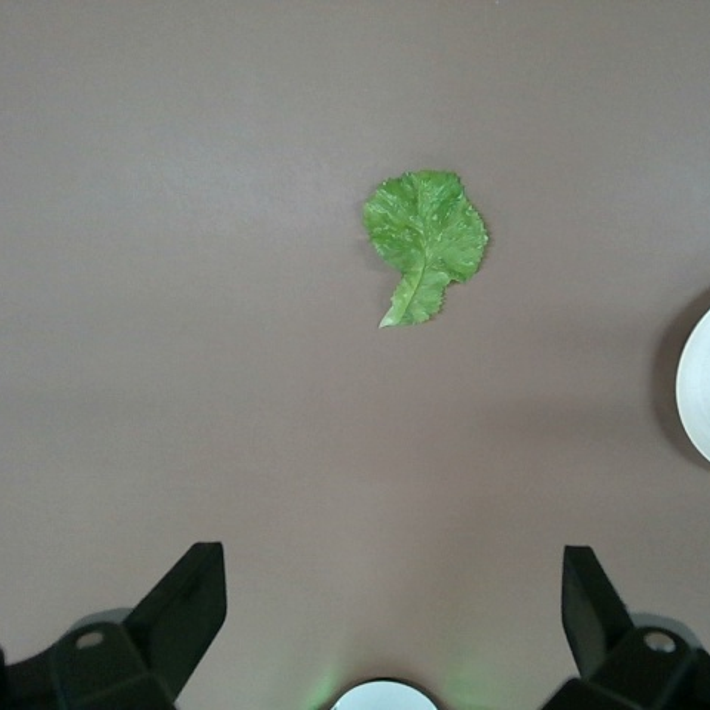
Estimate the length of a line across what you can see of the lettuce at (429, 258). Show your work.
True size: about 14.2 cm
Edge pixels: (416, 171), (438, 309)
Size in the image = sqrt((438 - 416)^2 + (309 - 171)^2) = 140 px
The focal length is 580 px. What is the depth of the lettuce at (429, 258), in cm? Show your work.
Depth = focal length * true size / size in the image = 580 * 14.2 / 140 = 58.8 cm
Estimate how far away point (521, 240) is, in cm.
59.6
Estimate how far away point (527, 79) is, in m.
0.56
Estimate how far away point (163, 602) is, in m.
0.12
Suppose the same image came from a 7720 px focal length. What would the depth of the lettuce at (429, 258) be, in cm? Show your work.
Depth = focal length * true size / size in the image = 7720 * 14.2 / 140 = 783.0 cm
